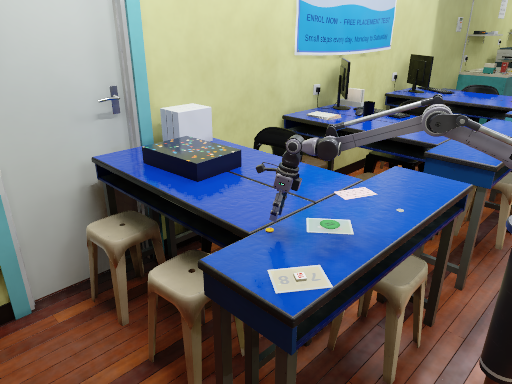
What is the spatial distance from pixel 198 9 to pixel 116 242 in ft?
4.595

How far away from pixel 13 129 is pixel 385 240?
1.702 m

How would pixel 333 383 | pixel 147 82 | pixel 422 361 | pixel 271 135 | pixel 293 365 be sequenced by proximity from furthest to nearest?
pixel 271 135 > pixel 147 82 > pixel 422 361 > pixel 333 383 > pixel 293 365

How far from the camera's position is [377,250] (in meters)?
1.180

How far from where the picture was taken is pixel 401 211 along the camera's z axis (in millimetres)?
1428

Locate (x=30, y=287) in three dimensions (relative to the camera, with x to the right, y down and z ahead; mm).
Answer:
(-1176, 498, 2060)

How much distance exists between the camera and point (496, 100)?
12.076 ft

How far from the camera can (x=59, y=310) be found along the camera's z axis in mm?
2064

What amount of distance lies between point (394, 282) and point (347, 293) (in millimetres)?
464

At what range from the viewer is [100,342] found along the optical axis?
185.4 centimetres

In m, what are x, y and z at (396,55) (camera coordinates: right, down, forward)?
(1.449, -1.408, 4.076)

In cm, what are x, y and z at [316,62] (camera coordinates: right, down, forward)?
(48.7, -104.2, 317.9)

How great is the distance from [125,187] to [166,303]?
0.665 metres

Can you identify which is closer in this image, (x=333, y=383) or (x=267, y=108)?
(x=333, y=383)

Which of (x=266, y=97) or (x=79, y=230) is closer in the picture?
(x=79, y=230)

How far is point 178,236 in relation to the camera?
8.350 feet

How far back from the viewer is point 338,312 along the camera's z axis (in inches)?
42.86

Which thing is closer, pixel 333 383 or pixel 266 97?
pixel 333 383

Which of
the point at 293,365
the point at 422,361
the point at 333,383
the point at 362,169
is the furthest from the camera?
the point at 362,169

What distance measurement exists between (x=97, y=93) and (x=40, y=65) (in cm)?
29.4

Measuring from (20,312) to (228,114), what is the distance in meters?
1.654

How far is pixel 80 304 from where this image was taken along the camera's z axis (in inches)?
83.05

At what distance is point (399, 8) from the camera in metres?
3.866
